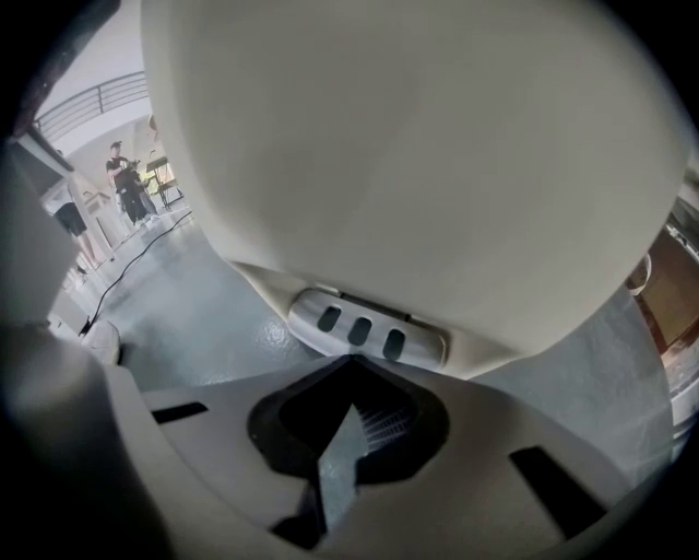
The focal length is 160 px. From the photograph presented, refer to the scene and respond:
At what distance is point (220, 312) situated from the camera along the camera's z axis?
162mm

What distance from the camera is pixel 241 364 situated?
0.437 ft

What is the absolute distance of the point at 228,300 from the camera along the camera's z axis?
172mm

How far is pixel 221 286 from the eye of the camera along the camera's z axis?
0.621 ft

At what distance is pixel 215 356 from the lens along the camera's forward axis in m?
0.134

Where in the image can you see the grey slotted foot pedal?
[366,327]

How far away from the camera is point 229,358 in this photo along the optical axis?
13.5 centimetres
